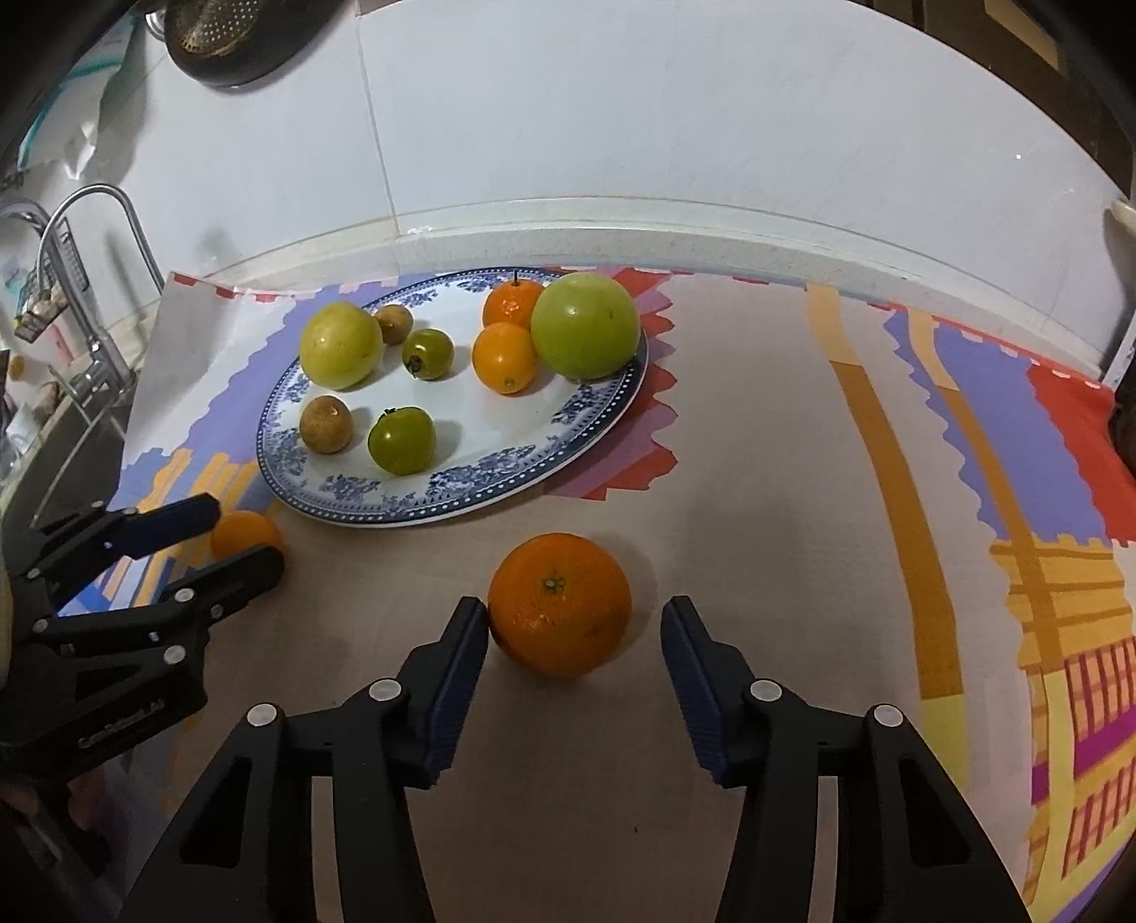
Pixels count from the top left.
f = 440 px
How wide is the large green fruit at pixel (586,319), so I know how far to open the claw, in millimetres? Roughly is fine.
About 48 mm
